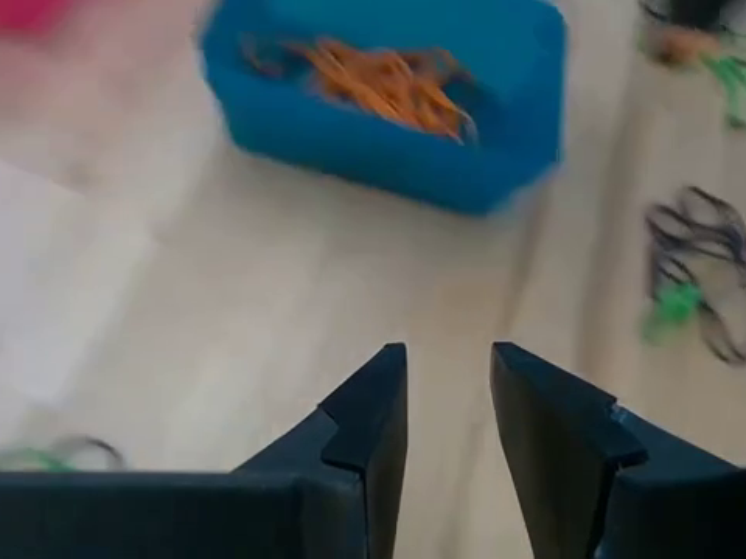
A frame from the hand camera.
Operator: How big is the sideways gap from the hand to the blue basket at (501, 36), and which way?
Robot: 5.3 cm right.
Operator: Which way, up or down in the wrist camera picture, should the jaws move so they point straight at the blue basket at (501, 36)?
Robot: Direction: up.
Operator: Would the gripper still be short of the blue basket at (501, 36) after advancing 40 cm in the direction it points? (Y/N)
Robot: N.
